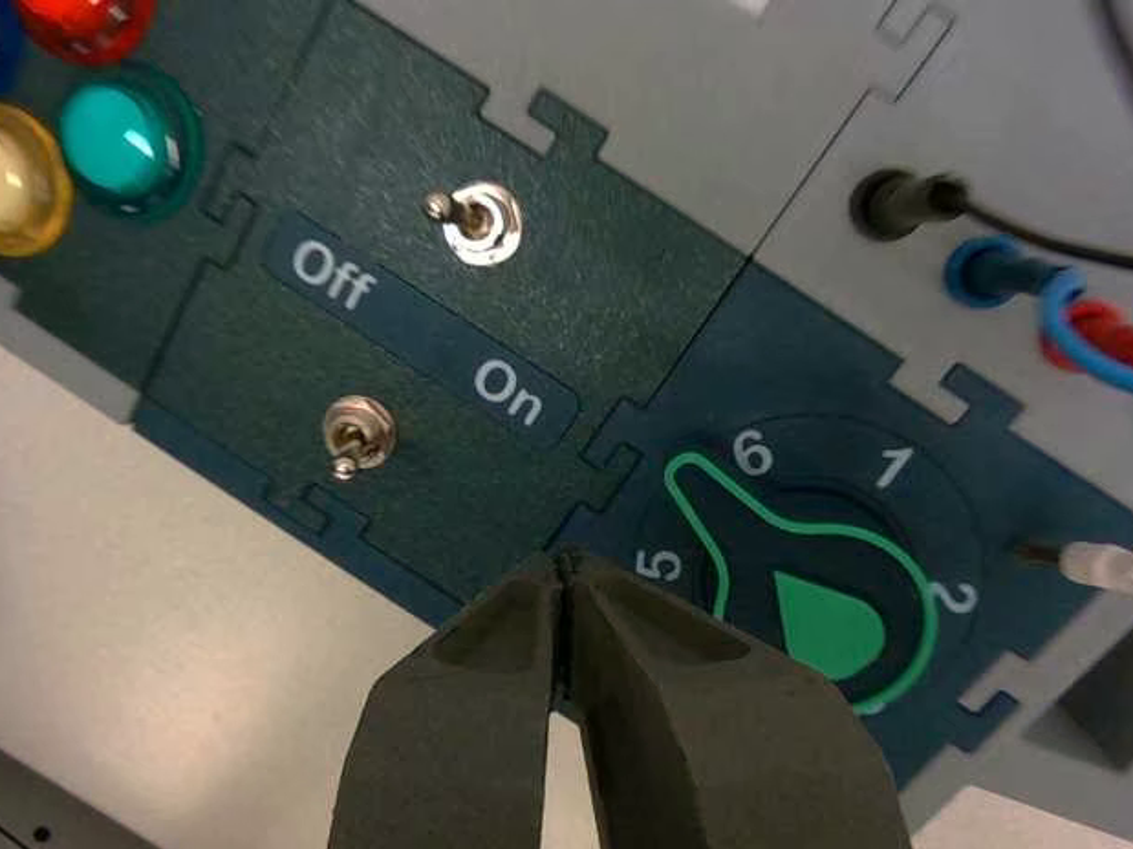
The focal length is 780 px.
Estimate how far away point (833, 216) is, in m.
0.15
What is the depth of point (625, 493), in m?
0.17
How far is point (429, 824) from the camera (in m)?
0.07
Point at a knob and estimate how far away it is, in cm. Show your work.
Pixel: (811, 586)
Edges: (663, 474), (933, 653)
Span in pixels = √((933 − 663)² + (653 − 474)²) = 324 px
Real span ≈ 6.1 cm
Depth = focal length × real span ÷ span in pixels = 780 × 6.1 ÷ 324 = 14.7 cm
